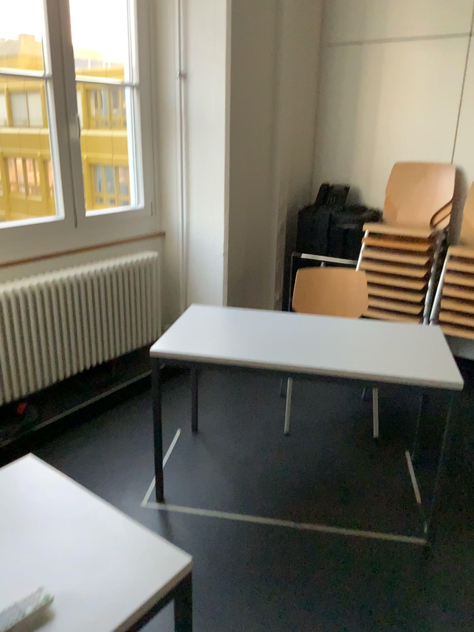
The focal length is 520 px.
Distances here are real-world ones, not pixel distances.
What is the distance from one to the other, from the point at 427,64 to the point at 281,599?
3213mm

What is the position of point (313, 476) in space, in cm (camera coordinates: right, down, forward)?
(37, 80, 251)

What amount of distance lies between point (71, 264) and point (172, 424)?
42.5 inches

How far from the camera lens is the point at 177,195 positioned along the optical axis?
3.52 meters

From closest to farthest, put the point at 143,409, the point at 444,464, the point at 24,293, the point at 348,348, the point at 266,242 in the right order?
1. the point at 348,348
2. the point at 444,464
3. the point at 24,293
4. the point at 143,409
5. the point at 266,242

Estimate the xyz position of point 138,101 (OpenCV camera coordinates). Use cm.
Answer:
(-63, -134, 339)

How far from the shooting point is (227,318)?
2430 millimetres

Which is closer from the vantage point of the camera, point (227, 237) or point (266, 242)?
point (227, 237)

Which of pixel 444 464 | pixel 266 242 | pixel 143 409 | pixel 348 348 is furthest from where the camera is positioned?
pixel 266 242

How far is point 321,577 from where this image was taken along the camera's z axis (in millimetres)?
1943

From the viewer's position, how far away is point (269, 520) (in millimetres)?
2217

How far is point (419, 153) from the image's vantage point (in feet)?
11.6

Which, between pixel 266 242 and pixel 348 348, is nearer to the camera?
pixel 348 348

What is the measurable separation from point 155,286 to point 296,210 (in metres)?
1.24

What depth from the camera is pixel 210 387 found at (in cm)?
332

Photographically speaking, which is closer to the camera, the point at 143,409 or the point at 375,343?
the point at 375,343

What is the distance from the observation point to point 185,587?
1.07 m

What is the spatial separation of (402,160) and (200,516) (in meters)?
2.70

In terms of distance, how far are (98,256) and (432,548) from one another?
2310 millimetres

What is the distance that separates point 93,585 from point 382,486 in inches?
69.0

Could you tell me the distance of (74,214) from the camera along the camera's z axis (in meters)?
3.02

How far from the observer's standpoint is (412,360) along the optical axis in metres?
2.06

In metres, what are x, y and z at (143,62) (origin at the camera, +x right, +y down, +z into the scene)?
(-0.59, -1.57, 3.33)
